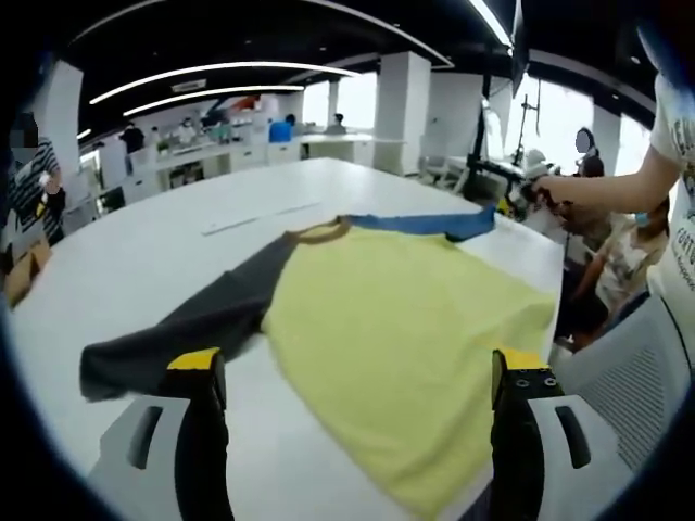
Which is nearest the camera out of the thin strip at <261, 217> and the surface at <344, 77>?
the thin strip at <261, 217>

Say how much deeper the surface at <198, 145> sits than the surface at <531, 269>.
3.477 m

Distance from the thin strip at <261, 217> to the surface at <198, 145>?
5.320 m

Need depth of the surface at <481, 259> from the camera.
0.383 m

